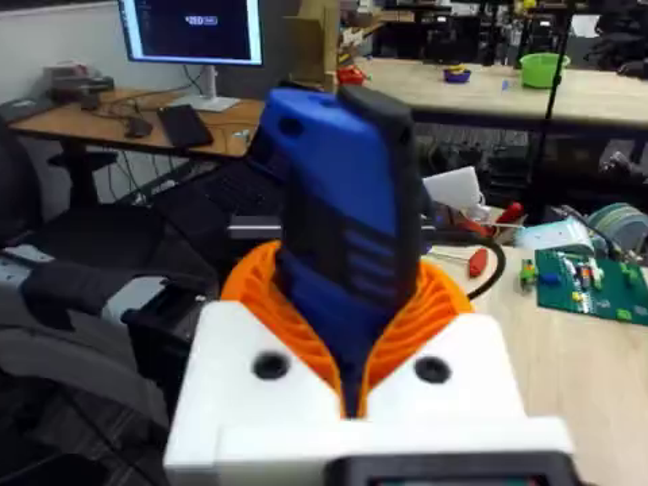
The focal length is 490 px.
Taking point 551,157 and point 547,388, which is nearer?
point 547,388

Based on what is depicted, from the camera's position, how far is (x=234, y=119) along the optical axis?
5.972 ft

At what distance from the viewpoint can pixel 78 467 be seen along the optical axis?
56.16 inches

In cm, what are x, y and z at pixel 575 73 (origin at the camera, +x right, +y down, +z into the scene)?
(135.9, -91.7, 262.0)

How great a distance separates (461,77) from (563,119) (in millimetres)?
604

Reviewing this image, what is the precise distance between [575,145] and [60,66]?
8.258ft

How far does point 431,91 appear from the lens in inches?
89.11

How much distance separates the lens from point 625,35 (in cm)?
606.4

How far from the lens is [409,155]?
5.71 inches

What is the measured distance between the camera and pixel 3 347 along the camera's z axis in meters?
0.46

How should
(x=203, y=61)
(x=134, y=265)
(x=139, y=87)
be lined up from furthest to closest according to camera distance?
(x=139, y=87)
(x=203, y=61)
(x=134, y=265)

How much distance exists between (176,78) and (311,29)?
1174 millimetres

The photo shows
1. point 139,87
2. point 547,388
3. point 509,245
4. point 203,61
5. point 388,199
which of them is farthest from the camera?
point 139,87

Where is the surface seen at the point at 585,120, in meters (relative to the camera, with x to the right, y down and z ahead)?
(1.047, -0.491, 1.947)

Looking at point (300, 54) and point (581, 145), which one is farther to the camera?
point (581, 145)

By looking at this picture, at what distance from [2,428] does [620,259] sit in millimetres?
1768

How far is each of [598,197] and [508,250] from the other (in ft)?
5.09

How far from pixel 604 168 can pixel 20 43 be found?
2738 mm

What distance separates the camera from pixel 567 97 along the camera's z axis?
2.18 metres

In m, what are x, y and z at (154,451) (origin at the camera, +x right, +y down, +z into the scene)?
(-0.505, 0.624, 1.494)

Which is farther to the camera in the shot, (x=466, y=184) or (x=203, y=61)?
(x=203, y=61)

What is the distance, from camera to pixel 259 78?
2352 millimetres

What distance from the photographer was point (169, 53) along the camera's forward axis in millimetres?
1921
